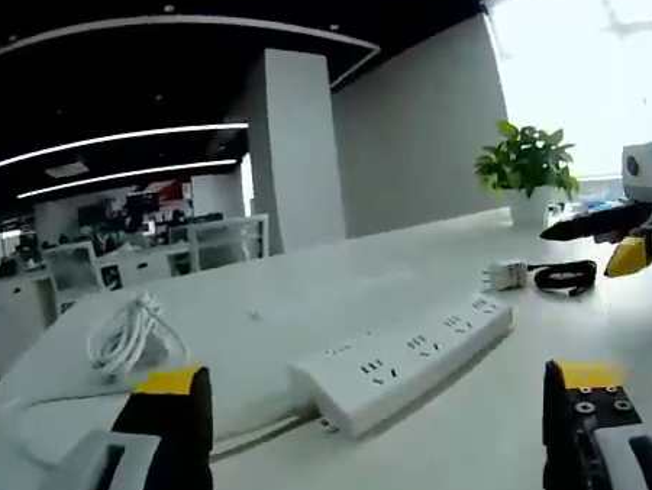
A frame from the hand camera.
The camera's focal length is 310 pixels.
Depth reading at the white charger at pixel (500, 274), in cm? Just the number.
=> 35.8
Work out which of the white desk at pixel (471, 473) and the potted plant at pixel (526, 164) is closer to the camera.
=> white desk
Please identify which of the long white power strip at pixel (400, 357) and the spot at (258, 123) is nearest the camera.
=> long white power strip at pixel (400, 357)
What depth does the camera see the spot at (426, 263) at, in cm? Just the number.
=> 59.6
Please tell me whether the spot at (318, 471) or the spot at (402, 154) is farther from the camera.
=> spot at (402, 154)
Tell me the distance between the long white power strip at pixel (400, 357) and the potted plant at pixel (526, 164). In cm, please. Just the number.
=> 84.3
